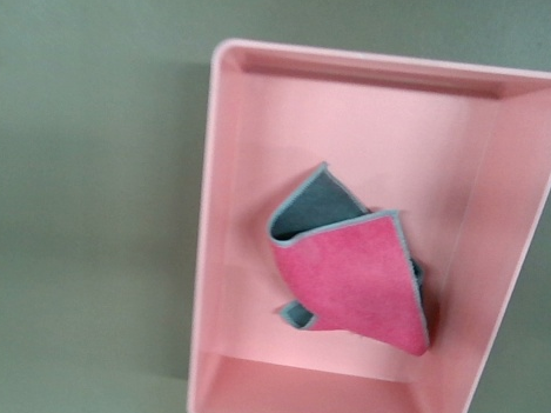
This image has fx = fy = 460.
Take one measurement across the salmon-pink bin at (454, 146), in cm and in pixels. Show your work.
Real span ≈ 24.4 cm
Edge pixels: (198, 233), (519, 268)
Span in pixels = sqrt((519 - 198)^2 + (268 - 233)^2) = 323 px
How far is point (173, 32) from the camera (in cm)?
39.3
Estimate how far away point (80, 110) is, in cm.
42.7
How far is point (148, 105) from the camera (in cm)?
41.9
